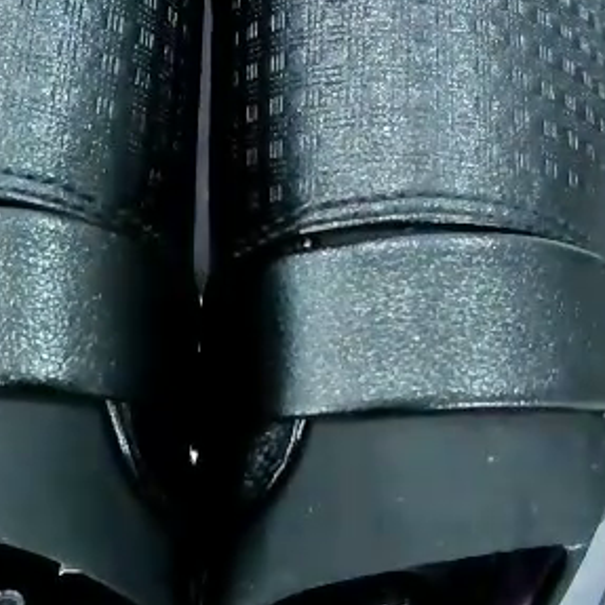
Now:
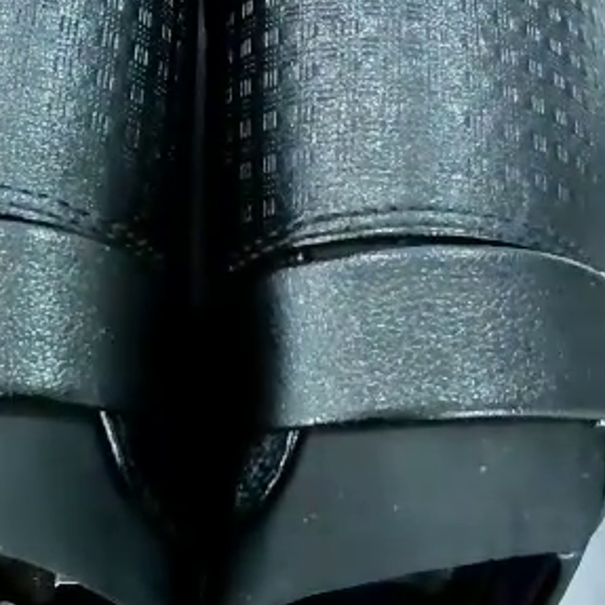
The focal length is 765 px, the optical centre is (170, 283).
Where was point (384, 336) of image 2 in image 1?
moved
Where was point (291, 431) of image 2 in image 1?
moved
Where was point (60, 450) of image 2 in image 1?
moved
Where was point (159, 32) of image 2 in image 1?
moved
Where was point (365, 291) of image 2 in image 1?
moved
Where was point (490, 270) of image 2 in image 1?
moved
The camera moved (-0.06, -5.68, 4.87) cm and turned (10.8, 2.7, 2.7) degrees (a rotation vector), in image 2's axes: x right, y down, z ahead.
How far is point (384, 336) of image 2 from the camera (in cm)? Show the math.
Match in image 1: it moved, so can't triangulate
Depth by eye ≈ 8.8 cm
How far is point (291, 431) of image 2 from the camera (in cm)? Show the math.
Match in image 1: it moved, so can't triangulate
Depth by eye ≈ 9.2 cm
